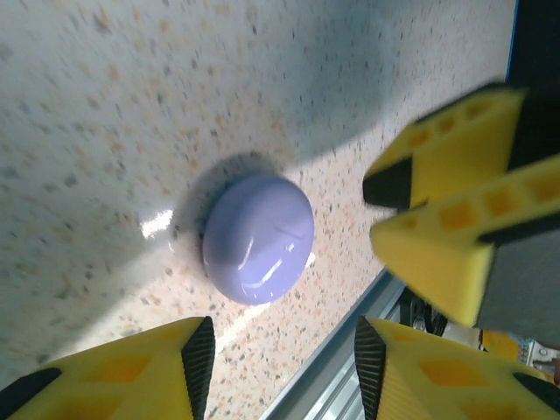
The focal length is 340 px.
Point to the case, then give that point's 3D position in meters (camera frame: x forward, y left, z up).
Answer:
(258, 239), at (0.116, 0.007, -0.010)

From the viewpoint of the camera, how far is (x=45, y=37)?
77 millimetres

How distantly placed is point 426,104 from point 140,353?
10.29 inches

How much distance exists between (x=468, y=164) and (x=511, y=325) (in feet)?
0.20

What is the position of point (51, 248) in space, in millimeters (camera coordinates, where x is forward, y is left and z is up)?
(86, 58, -10)

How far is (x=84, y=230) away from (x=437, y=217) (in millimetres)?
101

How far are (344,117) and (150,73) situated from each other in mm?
107

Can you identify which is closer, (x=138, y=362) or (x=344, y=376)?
(x=138, y=362)

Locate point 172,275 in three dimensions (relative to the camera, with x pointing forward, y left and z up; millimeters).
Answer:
(115, 36, -22)

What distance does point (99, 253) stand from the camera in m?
0.10

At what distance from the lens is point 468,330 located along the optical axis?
59.9cm

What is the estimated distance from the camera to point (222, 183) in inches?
4.89

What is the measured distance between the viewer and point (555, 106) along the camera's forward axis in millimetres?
117

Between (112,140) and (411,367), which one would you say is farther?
(112,140)

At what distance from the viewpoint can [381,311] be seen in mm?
274

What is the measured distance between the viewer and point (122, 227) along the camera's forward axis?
0.324ft

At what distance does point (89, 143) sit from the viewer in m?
0.09

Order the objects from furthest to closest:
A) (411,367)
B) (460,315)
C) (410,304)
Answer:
(410,304)
(460,315)
(411,367)
